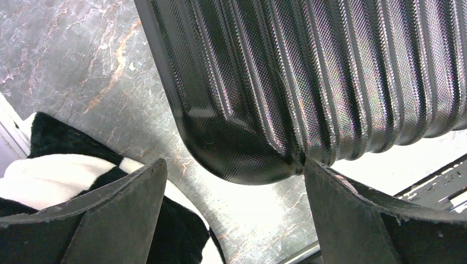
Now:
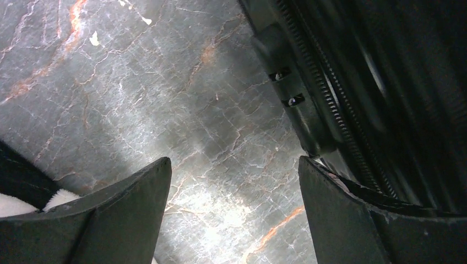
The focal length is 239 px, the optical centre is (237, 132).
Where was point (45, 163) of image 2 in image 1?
[112, 144]
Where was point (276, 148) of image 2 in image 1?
hidden
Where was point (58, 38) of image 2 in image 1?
[111, 69]
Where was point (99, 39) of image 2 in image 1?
[134, 66]
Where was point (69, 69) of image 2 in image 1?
[119, 86]
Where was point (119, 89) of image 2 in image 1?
[149, 93]
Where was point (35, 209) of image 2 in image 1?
[115, 165]
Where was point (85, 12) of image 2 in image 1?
[124, 52]
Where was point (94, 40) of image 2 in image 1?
[131, 67]
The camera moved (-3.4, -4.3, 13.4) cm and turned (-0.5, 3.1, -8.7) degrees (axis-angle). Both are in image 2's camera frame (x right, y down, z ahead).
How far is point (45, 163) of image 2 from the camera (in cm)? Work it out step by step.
Same point in image 1: (112, 144)
Lens distortion: small
With the camera's turn undone = (112, 144) rotated by (0.5, -3.1, 8.7) degrees = (95, 122)
Shift in x = 95 − 45 = 50 px
Pixels from centre = 95 − 237 = -142 px
Depth = (focal length × move right − pixels from centre × move ahead) / shift = (239 × (-3.4) − (-142) × 13.4) / 50 = (-812.6 − (-1902.8)) / 50 = 1090.2 / 50 = 21.8 cm
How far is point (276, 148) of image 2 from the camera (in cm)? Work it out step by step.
Same point in image 1: hidden, so can't triangulate
Depth by eye ≈ 21.9 cm
